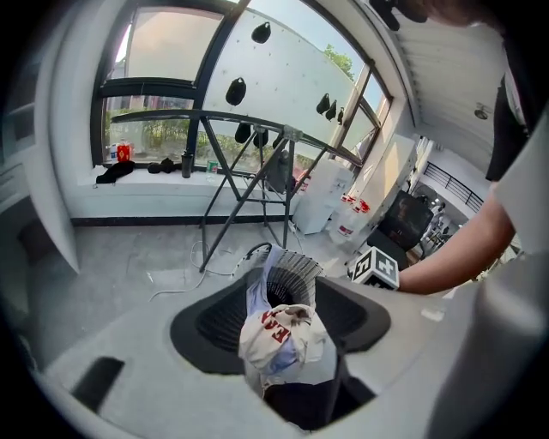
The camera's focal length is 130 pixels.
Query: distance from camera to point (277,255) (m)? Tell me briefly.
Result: In camera coordinates, point (277,255) has a depth of 0.60 metres.
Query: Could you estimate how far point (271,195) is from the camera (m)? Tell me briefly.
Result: From the lens, point (271,195) is about 1.25 metres away.
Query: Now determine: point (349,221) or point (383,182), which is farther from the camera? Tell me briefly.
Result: For point (349,221) versus point (383,182), the deeper object is point (383,182).
